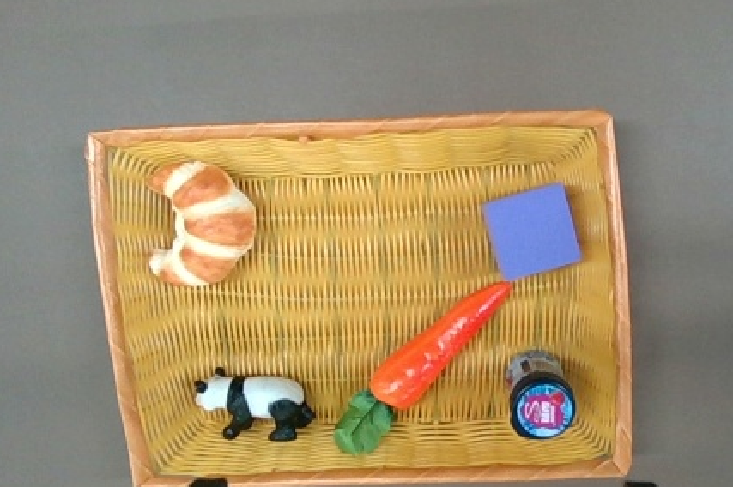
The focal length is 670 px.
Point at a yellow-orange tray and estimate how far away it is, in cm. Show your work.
Position in the image: (599, 160)
Opposite edges: (105, 315), (626, 292)
Size in the image = sqrt((626 - 105)^2 + (315 - 292)^2) = 522 px
True size: about 39.6 cm
Depth = focal length * true size / size in the image = 670 * 39.6 / 522 = 50.8 cm
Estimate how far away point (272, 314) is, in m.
0.56
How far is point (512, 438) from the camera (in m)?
0.56
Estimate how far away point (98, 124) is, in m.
0.55
